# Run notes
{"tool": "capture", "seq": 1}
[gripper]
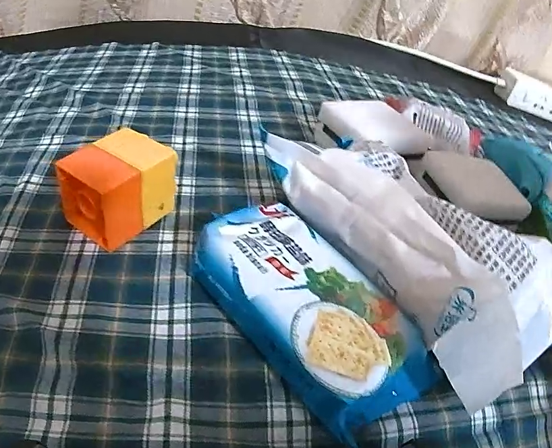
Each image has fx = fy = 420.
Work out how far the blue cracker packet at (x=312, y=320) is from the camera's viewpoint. 123 mm
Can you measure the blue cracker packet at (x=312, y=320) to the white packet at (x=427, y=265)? 42 mm
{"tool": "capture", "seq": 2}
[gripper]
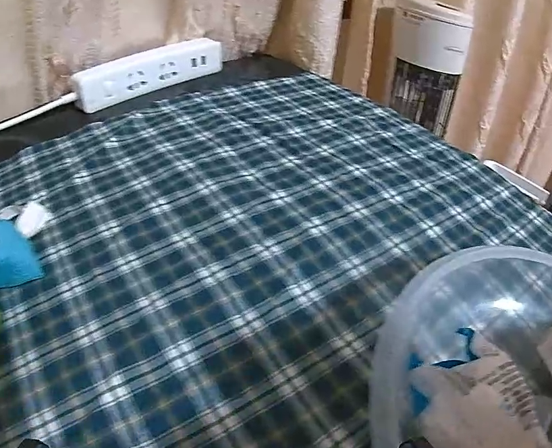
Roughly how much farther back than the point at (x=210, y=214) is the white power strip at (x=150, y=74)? 169 mm
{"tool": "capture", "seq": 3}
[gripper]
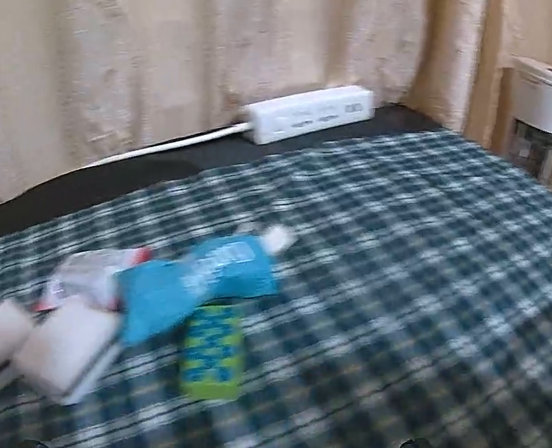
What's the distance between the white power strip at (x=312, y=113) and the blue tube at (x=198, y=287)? 339 mm
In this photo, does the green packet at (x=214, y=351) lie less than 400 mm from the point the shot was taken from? yes
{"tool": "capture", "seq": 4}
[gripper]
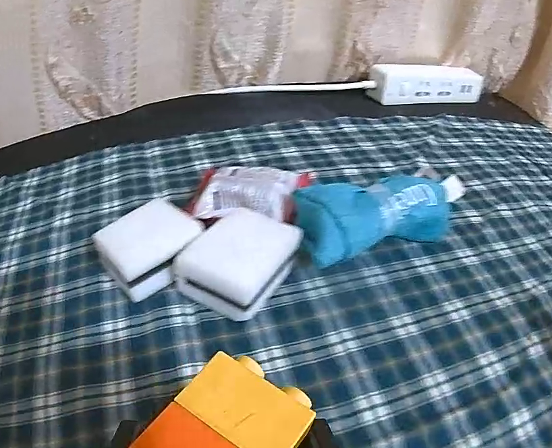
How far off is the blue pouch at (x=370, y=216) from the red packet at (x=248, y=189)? 80 mm
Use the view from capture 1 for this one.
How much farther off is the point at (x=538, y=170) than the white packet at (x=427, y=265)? 97 mm
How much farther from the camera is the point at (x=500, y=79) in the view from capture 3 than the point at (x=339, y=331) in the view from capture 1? 483 mm
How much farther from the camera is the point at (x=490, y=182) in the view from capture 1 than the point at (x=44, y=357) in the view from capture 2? 33 mm
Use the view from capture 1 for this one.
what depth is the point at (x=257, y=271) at 135 mm
